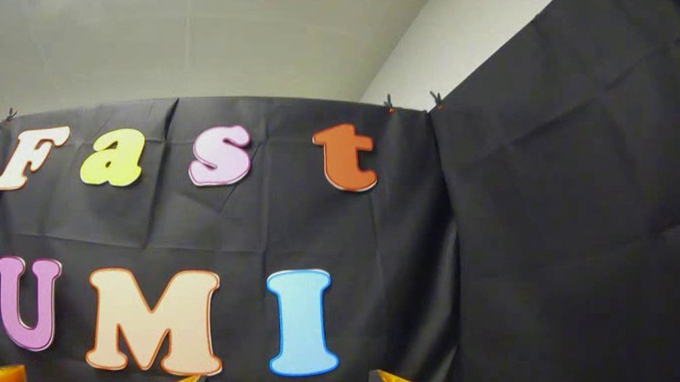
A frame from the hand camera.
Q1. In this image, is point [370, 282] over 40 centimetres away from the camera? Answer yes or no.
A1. yes

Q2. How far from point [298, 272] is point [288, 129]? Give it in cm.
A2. Approximately 55.1 centimetres.

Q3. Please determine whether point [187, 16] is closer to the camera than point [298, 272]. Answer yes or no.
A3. no

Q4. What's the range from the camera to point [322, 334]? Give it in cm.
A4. Approximately 71.2 centimetres.

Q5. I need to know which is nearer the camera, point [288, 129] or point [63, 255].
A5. Point [63, 255].

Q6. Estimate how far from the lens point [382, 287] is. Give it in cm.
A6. Approximately 81.8 centimetres.

